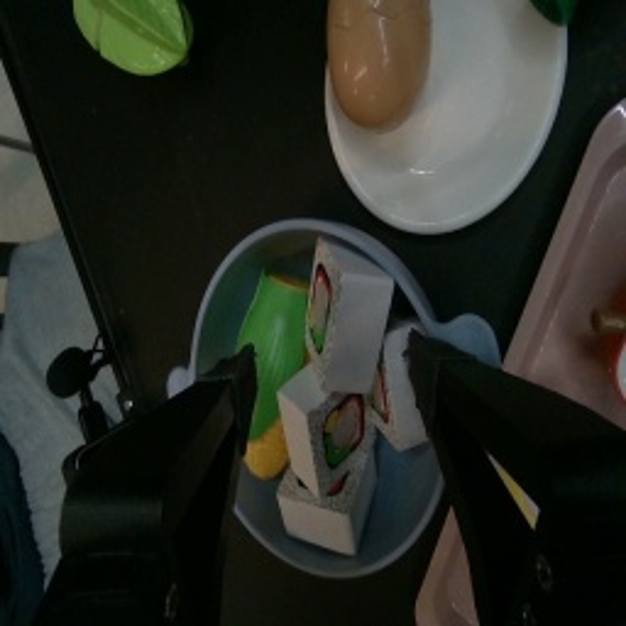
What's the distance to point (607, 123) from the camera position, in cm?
roughly 14.2 centimetres
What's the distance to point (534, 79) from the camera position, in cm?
roughly 15.2 centimetres
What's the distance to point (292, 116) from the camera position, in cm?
roughly 20.1 centimetres
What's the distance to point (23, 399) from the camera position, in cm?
roughly 51.2 centimetres
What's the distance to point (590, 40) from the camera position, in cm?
roughly 14.8 centimetres
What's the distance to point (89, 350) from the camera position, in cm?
roughly 27.5 centimetres
